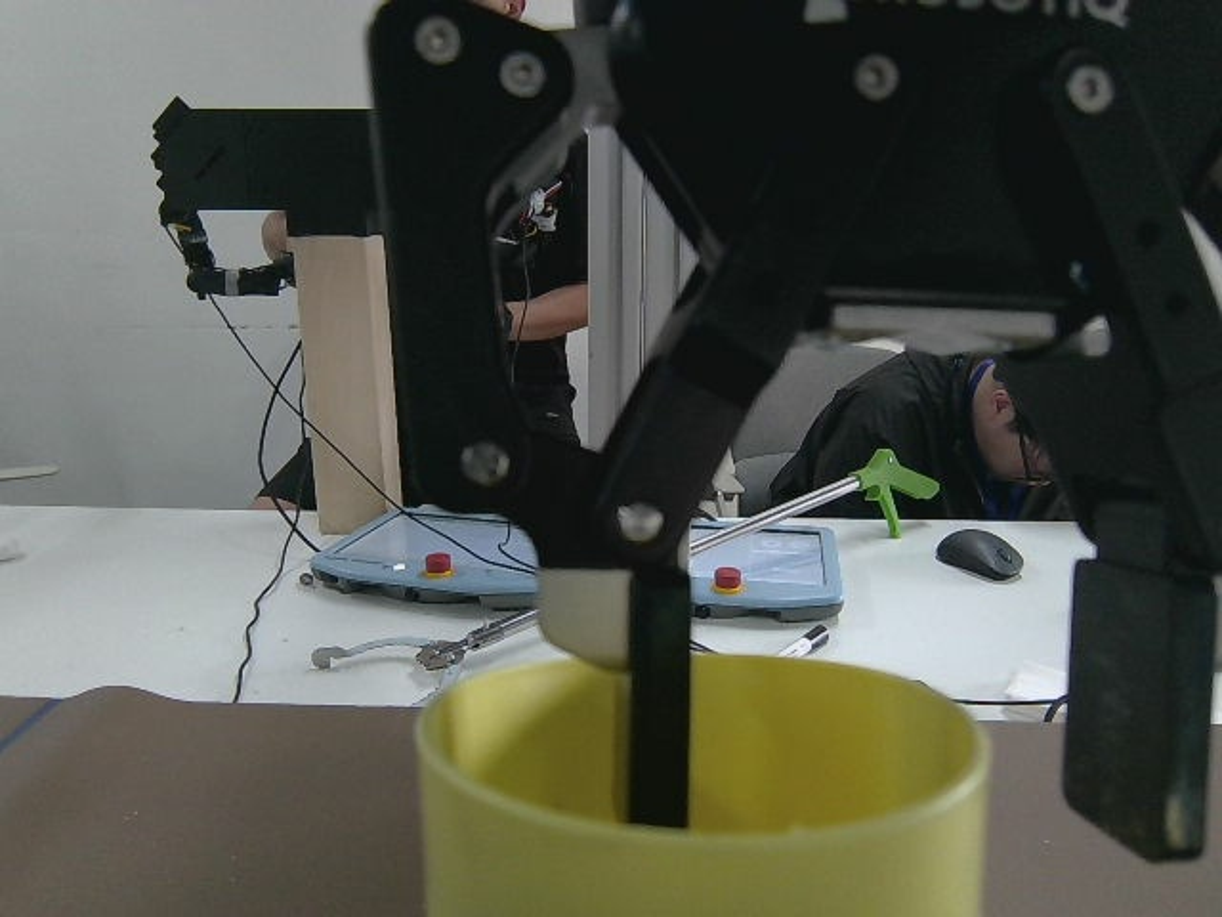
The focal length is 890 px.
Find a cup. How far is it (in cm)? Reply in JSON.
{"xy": [837, 801], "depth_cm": 13.3}
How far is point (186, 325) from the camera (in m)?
2.467
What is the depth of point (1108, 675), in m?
0.148
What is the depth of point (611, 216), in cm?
48.4
